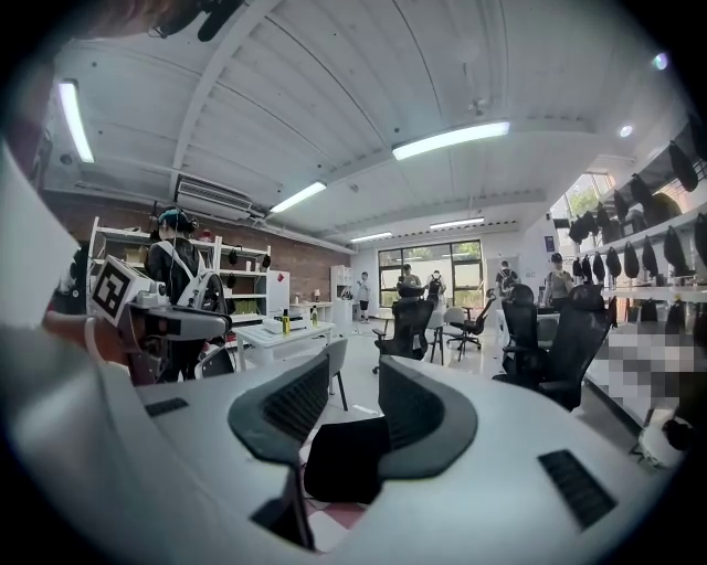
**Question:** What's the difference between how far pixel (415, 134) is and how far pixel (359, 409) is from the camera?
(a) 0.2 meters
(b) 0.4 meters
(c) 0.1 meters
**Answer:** a

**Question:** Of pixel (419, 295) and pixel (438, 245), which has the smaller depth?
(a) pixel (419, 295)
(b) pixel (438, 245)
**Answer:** a

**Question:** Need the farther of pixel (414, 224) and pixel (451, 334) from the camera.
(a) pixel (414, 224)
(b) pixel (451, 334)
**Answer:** a

